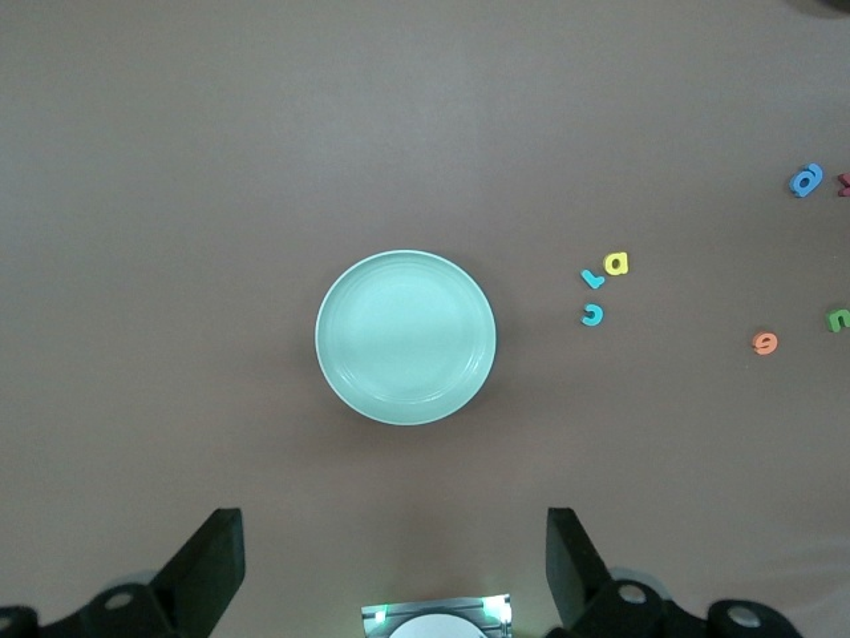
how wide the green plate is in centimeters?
The green plate: about 20.0 cm.
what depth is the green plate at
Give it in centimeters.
It's roughly 58.7 cm from the lens.
